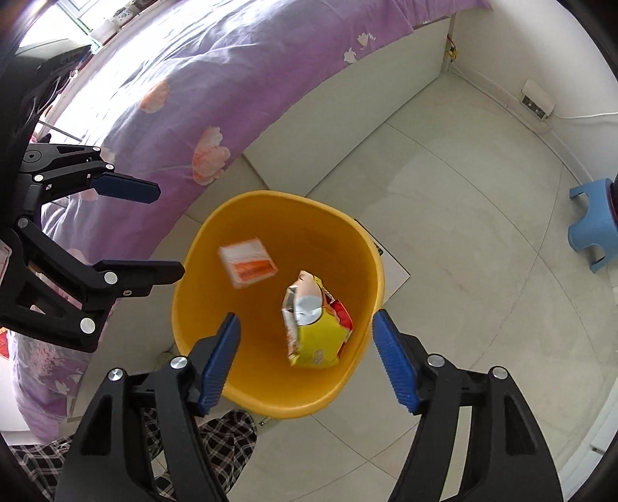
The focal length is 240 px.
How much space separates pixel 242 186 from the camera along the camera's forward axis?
17.58 inches

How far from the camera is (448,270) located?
0.535 meters

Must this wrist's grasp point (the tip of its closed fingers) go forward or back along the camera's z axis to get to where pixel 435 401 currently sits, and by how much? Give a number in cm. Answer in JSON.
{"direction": "back", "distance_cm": 7.4}

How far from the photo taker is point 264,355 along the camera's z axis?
33.6 centimetres

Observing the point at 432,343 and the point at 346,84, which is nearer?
the point at 346,84

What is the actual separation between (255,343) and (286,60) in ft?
1.378

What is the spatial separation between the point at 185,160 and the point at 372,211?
485mm

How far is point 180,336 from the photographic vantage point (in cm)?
22.9

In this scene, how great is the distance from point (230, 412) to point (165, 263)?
55.8cm

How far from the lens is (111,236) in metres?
0.223

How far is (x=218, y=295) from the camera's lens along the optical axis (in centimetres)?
31.4

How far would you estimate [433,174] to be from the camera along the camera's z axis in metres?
0.597

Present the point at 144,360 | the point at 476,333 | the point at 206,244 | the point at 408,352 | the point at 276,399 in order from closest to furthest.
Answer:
the point at 408,352 < the point at 276,399 < the point at 206,244 < the point at 476,333 < the point at 144,360

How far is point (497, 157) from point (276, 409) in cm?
89.9

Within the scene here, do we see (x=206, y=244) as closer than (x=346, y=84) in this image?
Yes

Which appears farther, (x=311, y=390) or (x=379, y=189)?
(x=379, y=189)

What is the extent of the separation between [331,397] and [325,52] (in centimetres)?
42.8

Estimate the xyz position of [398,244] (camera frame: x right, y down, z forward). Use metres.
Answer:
(0.229, -0.025, 0.578)

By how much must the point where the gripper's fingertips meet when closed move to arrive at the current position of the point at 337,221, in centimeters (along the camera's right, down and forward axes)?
(2.8, -6.9, 10.7)

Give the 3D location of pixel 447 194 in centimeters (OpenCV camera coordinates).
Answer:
(39.5, -17.0, 57.6)

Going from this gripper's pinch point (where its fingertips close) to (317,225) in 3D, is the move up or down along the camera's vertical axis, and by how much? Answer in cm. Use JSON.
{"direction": "up", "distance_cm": 6.9}

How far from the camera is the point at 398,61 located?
1.499 ft

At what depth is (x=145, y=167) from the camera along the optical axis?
0.704 ft

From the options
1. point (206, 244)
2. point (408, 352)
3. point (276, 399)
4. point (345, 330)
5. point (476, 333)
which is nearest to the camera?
point (408, 352)

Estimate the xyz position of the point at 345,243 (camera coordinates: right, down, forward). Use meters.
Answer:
(0.042, -0.012, 0.271)

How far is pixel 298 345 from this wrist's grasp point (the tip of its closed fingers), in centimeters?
4.0

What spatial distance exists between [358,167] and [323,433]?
0.749 meters
